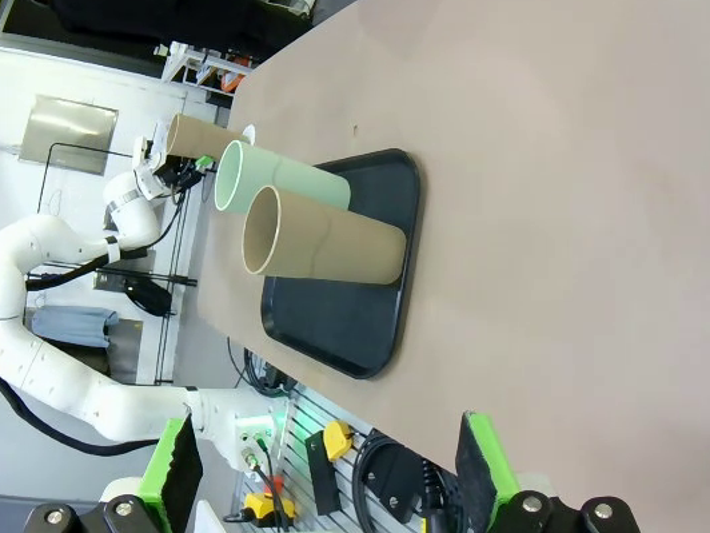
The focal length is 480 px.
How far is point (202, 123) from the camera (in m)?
0.904
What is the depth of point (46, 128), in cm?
347.0
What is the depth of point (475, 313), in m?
0.421
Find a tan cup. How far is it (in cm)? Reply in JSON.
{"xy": [299, 238], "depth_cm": 42.7}
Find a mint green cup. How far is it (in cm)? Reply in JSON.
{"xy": [250, 168], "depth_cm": 52.8}
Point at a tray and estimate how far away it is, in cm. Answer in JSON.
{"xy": [338, 322], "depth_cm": 60.6}
